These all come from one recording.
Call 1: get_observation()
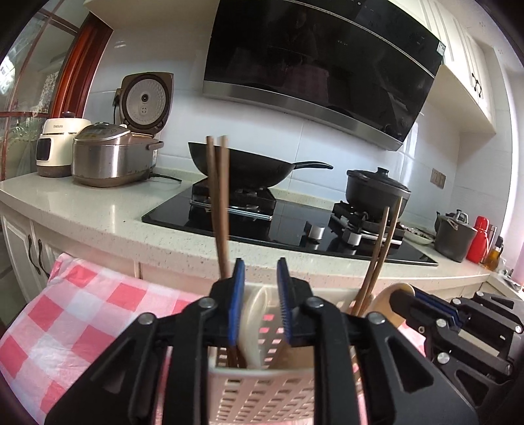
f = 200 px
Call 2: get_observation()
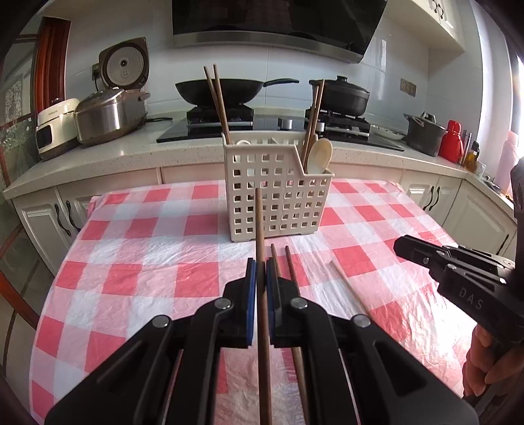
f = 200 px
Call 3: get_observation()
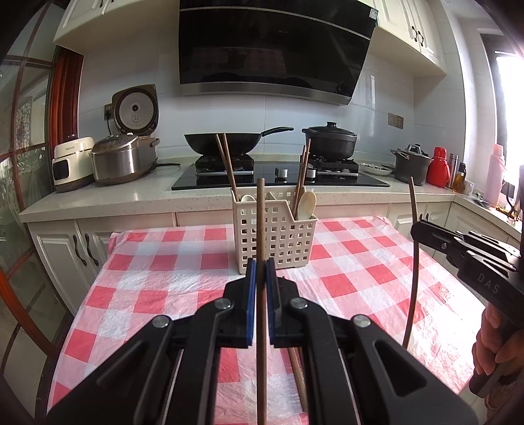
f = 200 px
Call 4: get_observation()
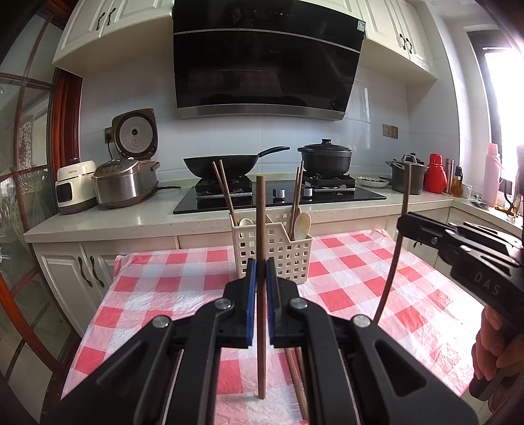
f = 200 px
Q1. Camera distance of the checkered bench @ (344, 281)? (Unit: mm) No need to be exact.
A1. 404

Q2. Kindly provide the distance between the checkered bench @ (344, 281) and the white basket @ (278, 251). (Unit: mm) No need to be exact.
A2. 175

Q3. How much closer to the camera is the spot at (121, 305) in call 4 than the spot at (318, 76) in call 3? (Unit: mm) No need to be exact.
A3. 502

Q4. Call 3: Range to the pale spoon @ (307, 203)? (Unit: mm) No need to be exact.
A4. 372

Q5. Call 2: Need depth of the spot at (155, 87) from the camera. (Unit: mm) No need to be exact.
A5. 739

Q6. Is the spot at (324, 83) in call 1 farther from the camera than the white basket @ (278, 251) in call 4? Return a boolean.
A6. true

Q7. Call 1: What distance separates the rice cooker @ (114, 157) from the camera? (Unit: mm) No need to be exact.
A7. 449

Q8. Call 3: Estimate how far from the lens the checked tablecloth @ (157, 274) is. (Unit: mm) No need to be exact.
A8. 354

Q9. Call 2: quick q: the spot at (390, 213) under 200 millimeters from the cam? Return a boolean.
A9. false

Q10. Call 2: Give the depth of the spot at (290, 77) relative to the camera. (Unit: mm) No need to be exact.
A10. 839

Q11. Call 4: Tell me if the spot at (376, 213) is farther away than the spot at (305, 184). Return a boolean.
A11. false

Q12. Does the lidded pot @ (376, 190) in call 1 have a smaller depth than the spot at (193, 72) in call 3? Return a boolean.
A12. true

